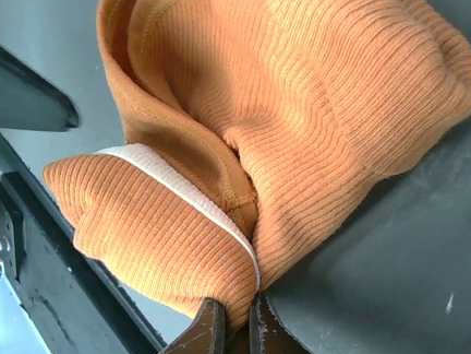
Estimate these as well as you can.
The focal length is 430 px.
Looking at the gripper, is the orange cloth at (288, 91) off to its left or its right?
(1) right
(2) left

(1)

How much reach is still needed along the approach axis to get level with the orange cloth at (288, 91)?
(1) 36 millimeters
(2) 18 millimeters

(2)

